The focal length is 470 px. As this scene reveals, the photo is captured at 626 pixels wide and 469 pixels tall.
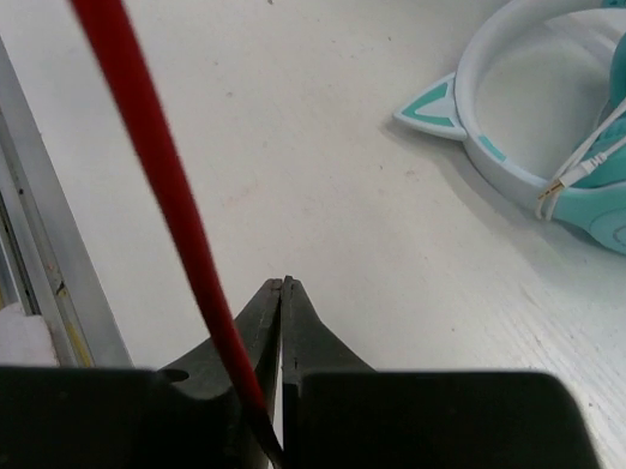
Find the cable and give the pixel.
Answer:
(133, 125)

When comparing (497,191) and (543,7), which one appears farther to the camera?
(543,7)

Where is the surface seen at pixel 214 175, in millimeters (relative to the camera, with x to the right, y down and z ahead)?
(-66, -39, 312)

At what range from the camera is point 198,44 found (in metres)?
0.37

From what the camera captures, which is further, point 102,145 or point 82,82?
point 82,82

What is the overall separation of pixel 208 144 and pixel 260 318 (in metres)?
0.24

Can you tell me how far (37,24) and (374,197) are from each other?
32.2cm

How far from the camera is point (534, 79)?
344 mm

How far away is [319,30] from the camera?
37.3cm

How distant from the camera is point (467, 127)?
0.29 meters

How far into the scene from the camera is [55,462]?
1.17 inches

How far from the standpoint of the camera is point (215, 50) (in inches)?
14.39

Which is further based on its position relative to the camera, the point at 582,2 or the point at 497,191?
the point at 582,2

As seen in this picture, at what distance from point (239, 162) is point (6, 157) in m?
0.18

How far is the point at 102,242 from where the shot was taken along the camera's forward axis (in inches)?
11.44

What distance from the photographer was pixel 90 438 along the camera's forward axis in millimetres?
31

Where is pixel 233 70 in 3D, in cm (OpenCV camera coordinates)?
(-6.1, -12.5, 35.5)

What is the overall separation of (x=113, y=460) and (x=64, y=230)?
312 mm
